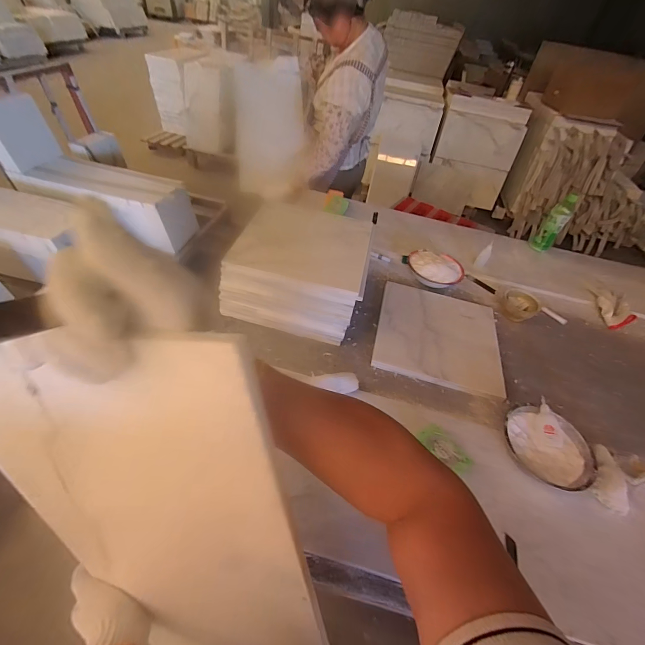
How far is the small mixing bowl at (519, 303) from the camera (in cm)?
96.5
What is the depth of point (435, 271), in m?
0.99
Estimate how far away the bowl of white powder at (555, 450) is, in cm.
65.0
